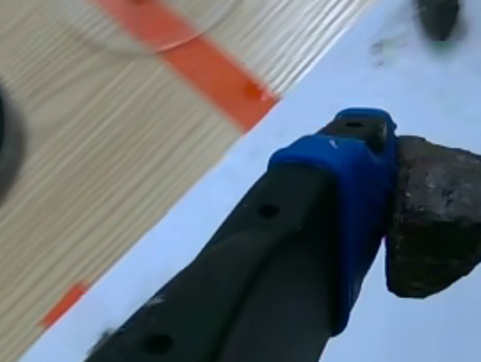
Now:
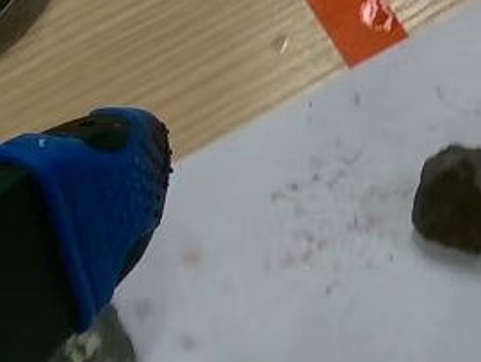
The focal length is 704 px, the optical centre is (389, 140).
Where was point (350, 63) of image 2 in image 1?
[245, 130]
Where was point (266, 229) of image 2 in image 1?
hidden
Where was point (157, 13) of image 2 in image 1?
[102, 138]
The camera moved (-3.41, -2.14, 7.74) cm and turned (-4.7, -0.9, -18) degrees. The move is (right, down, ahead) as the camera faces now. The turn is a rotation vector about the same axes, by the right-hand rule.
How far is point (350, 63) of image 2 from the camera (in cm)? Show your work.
Same point in image 1: (245, 130)
Lens distortion: small
Without the rotation = (245, 130) rotated by (4.7, 0.9, 18) degrees = (275, 31)
Parallax in x = 275 - 350 = -75 px
Pixels from centre = 275 - 389 = -114 px
Depth = (focal length * move right - pixels from centre * move ahead) / parallax = (704 * (-3.41) - (-114) * 7.74) / (-75) = (-2400.64 - (-882.36)) / (-75) = -1518.28 / (-75) = 20.2 cm
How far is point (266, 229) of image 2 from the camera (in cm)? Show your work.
Same point in image 1: hidden, so can't triangulate
Depth: about 18.4 cm
